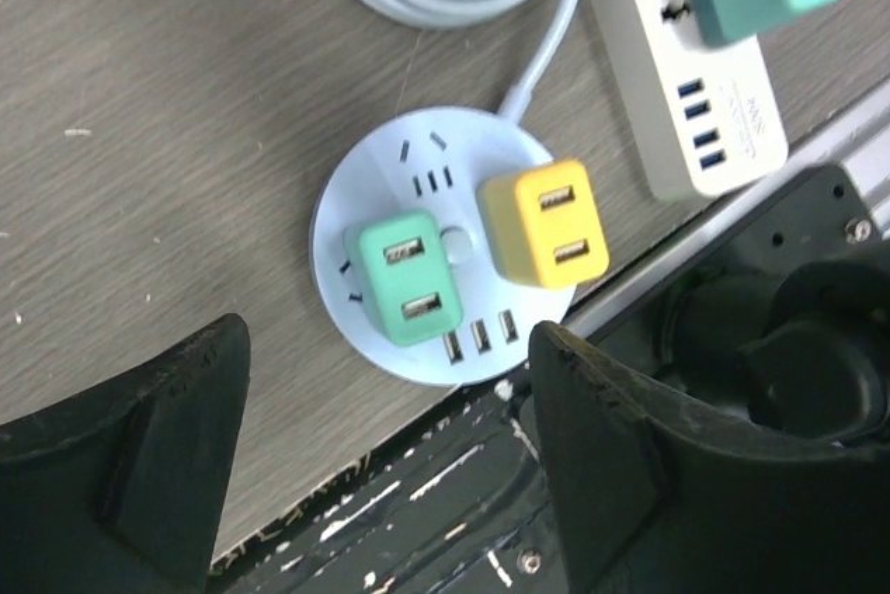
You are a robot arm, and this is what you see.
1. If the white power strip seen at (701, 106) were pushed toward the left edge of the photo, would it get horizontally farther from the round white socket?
No
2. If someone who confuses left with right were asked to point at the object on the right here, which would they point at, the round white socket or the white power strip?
The round white socket
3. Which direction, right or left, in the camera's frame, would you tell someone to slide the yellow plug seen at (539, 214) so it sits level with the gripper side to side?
Left
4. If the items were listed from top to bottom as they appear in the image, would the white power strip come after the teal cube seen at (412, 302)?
No
